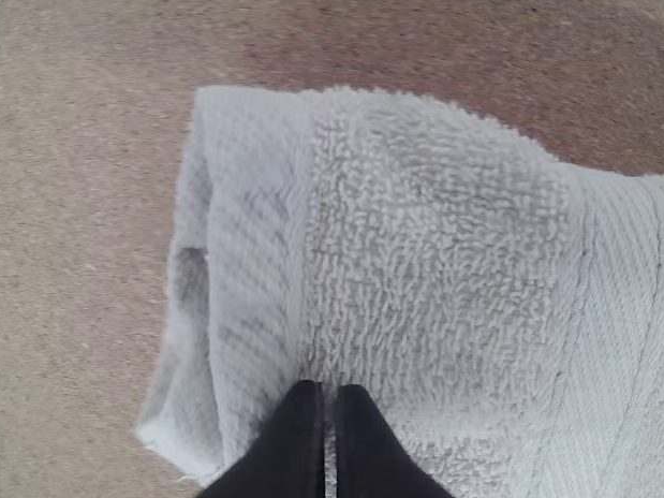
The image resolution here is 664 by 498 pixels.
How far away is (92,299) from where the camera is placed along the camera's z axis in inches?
5.55

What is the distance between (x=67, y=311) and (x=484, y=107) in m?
0.119

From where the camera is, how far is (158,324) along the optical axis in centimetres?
14.1

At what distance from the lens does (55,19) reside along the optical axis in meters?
0.133

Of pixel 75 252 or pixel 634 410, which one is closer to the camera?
pixel 634 410

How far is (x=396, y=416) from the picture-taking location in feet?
0.364

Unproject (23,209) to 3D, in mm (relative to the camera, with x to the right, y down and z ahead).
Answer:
(-83, -11, 139)

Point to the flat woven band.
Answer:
[251,271]

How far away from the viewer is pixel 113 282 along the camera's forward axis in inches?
5.52

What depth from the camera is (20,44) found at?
0.438 feet

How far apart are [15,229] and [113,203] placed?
33 mm

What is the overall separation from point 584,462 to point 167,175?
0.121m

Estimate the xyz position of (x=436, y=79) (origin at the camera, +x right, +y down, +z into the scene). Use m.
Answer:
(0.025, -0.041, 0.135)

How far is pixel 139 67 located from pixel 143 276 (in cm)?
5.2

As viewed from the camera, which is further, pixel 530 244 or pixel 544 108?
pixel 544 108

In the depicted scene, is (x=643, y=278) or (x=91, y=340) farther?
(x=91, y=340)

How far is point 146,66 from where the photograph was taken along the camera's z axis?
0.133 metres

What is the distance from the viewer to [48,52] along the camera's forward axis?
13.4 cm
